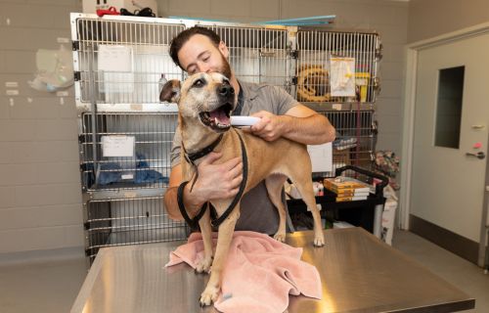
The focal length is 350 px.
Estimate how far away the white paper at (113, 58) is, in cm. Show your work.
Endpoints: (97, 58), (132, 58)
Actual span ~ 25.3 cm
Apparent span = 132 - 97 = 35 px
Distance = focal length * actual span / apparent span = 350 * 25.3 / 35 = 253.0 cm
